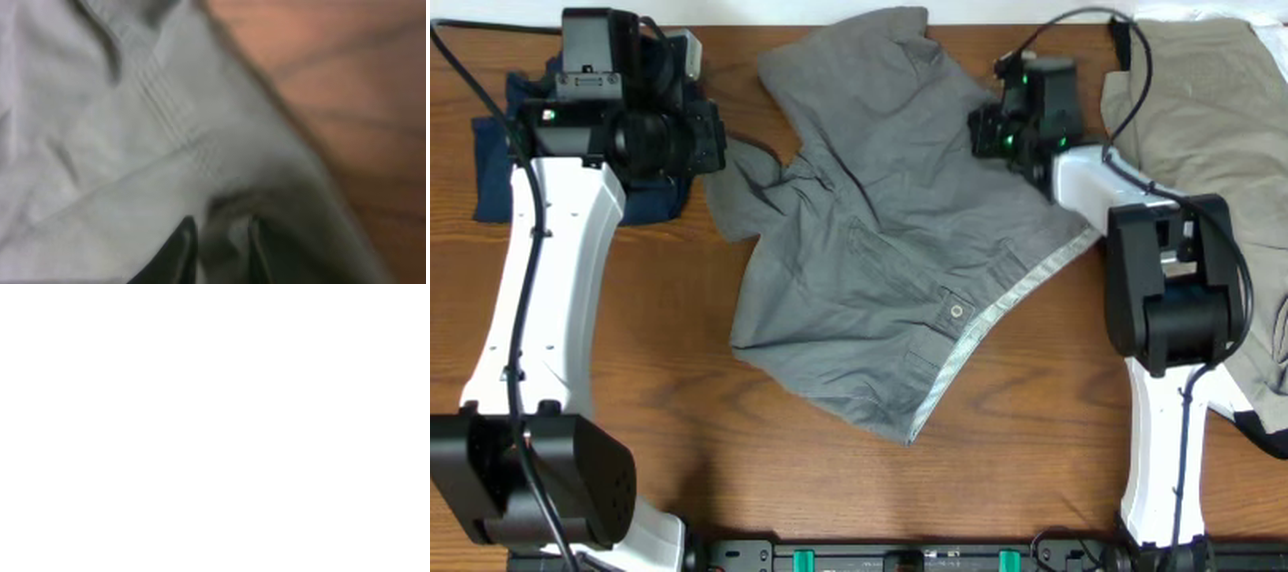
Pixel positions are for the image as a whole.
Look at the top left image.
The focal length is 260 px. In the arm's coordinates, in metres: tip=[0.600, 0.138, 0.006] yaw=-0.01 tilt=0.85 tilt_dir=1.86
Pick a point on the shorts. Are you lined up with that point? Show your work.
Shorts: pixel (90, 142)
Going straight down, the gripper lands at: (227, 235)
Offset right in the picture ~ -0.081 m
Offset up in the picture ~ 0.049 m
Picture right, in the arm's axes = (cos(yaw), sin(yaw)) = (cos(-0.01), sin(-0.01)) = (1.000, -0.010)
Picture up, in the arm's axes = (-sin(yaw), cos(yaw)) = (0.010, 1.000)
Move = offset right * picture right + offset up * picture up = -0.081 * (1.000, -0.010) + 0.049 * (0.010, 1.000) = (-0.081, 0.050) m
Goal = tip + move = (0.600, 0.138) + (-0.081, 0.050) = (0.519, 0.188) m
Length of the move = sqrt((-0.081)**2 + 0.050**2) = 0.095 m
Lined up (within 0.02 m)? 0.095 >= 0.02, so no
